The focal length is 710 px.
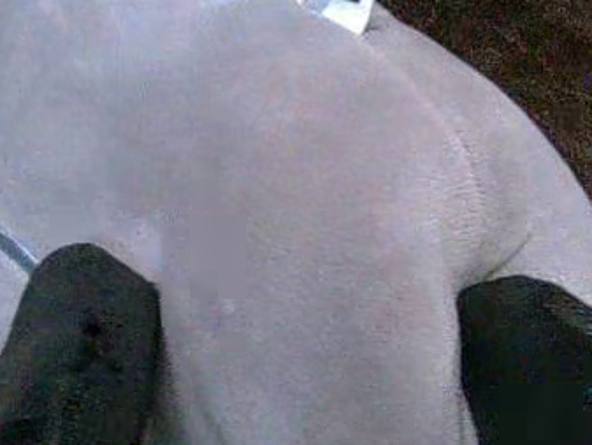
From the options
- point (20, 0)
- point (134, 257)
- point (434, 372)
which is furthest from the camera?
point (20, 0)

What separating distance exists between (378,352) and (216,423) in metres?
0.024

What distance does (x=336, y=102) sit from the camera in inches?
3.55

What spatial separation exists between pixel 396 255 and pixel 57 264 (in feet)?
0.148

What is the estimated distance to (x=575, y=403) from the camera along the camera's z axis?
2.85 inches

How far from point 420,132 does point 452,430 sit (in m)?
0.035

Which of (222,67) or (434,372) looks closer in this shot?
(434,372)

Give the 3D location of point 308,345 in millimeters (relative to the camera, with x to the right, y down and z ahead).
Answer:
(1, 14, 82)

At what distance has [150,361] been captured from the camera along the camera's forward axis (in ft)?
0.279

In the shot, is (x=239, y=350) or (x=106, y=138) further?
(x=106, y=138)

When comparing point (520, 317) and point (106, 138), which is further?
point (106, 138)

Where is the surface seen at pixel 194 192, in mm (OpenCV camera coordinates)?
(-14, -4, 95)

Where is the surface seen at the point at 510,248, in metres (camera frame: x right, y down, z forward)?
(0.027, 0.003, 0.092)

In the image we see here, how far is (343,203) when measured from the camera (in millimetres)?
83

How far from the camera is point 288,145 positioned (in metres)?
0.088

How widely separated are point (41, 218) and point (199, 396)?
1.74 inches

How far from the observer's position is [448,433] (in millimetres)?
78

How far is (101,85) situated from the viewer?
111 millimetres

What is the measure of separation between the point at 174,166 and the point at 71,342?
0.032 m

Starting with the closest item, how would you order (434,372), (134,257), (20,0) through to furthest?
(434,372) → (134,257) → (20,0)

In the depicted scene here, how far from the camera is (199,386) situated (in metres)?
0.090

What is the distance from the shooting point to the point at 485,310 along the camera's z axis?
8.7 centimetres

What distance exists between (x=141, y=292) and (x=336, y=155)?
1.20 inches
